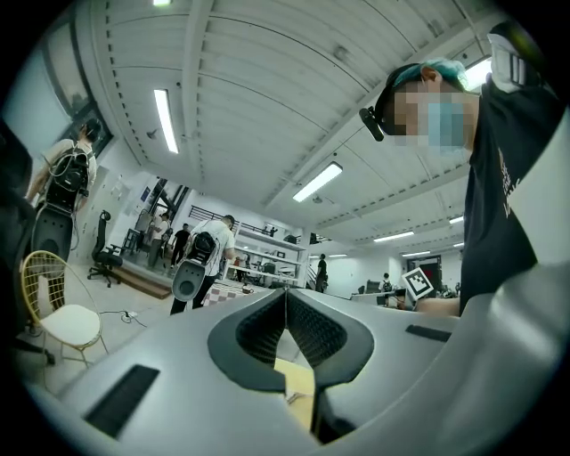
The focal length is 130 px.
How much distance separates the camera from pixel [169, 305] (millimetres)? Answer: about 1735 millimetres
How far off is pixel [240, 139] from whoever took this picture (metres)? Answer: about 2.002 metres
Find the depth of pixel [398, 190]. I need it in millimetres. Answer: about 2255 millimetres
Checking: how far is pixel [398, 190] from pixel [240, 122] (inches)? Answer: about 125.2 inches
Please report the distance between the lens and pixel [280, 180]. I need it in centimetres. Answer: about 290.8 centimetres
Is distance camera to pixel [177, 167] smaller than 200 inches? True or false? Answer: true
